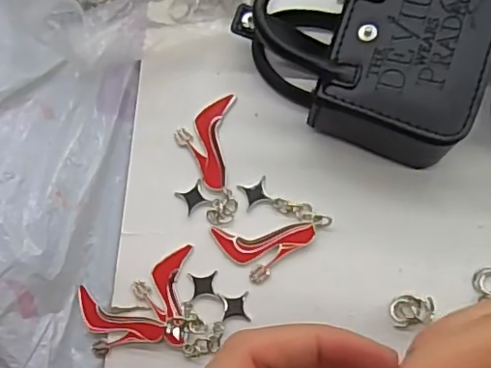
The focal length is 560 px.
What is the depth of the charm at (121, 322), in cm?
26.6
